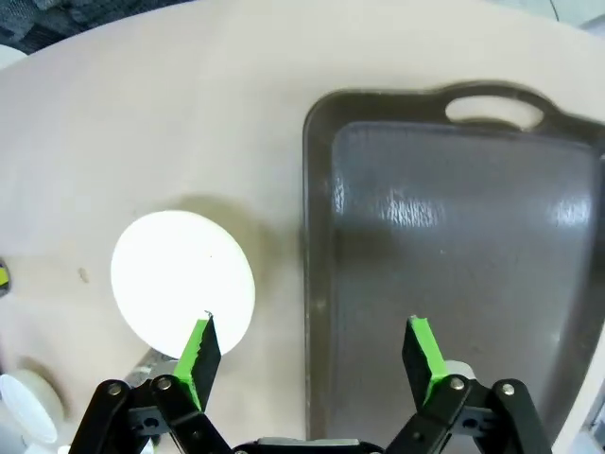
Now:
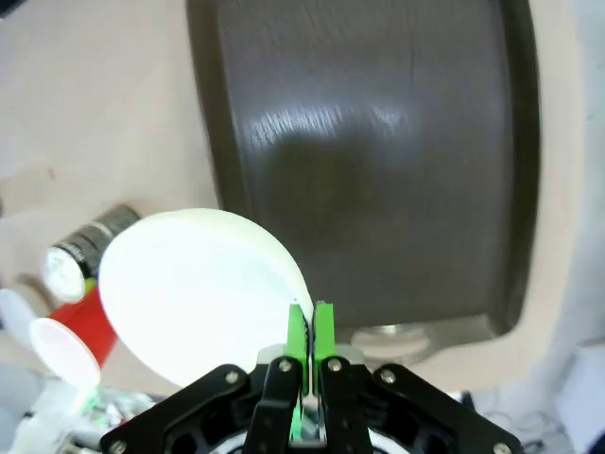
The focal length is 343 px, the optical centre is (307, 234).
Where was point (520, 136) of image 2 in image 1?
[586, 312]
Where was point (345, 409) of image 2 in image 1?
on the gripper
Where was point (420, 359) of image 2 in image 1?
out of view
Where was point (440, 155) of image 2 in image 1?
[521, 331]
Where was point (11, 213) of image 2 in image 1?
[22, 294]
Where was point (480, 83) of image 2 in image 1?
[568, 265]
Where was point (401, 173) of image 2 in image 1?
[484, 346]
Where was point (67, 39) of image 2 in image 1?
[121, 117]
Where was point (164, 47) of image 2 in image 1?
[259, 174]
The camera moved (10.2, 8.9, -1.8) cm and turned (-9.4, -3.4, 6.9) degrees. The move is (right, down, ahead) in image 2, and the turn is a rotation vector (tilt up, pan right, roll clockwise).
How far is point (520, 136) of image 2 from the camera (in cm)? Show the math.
Match in image 1: (586, 312)
Lens distortion: too large to triangulate
Estimated depth ≈ 25.8 cm
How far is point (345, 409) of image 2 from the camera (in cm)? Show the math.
Match in image 1: it moves with the camera, so can't triangulate
Estimated depth ≈ 7.9 cm
